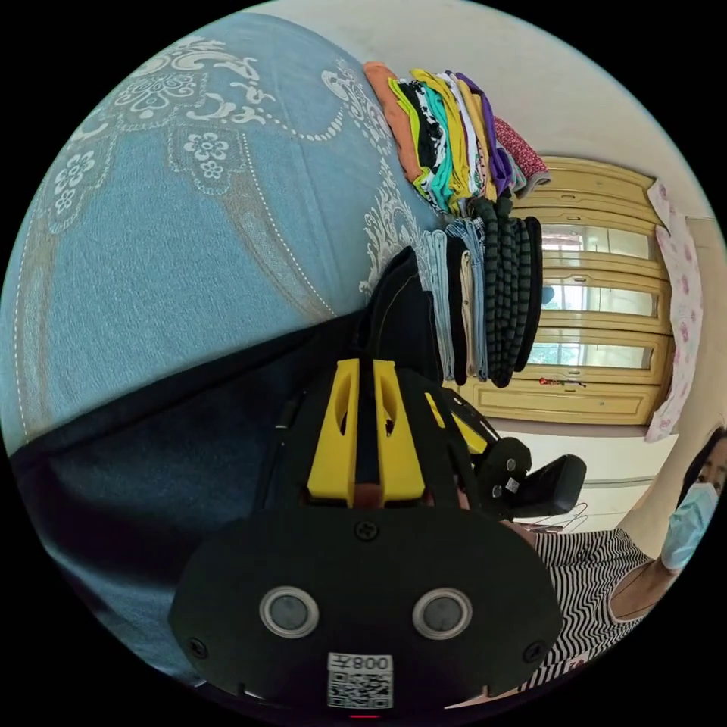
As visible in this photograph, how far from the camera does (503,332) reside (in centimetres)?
45.0

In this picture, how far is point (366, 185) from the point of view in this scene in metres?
0.25

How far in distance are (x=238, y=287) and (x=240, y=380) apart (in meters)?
0.07

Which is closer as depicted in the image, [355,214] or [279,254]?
[279,254]

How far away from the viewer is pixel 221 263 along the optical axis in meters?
0.12

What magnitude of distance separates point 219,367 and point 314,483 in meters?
0.10

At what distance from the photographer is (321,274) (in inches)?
7.73

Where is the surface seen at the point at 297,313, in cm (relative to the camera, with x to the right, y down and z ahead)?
(-5.9, -5.0, 17.7)

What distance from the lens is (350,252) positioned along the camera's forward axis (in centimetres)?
23.1

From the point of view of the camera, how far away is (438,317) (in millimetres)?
512

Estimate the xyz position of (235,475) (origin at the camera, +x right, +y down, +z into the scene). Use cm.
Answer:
(-8.9, 7.2, 12.0)

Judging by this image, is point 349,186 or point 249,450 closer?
point 249,450

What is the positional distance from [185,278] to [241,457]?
12.4cm

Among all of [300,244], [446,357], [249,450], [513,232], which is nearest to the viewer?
[249,450]

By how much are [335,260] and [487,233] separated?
1.262ft

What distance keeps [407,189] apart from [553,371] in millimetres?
1541

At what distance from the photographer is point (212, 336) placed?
0.387 feet

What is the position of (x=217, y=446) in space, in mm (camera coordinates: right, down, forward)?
(-96, 49, 113)

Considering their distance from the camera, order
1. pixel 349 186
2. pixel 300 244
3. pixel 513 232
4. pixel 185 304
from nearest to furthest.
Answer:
pixel 185 304, pixel 300 244, pixel 349 186, pixel 513 232

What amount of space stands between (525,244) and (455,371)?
37.2 cm

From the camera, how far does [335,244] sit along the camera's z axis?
0.689ft

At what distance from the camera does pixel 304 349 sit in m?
0.17

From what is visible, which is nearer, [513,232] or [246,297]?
[246,297]
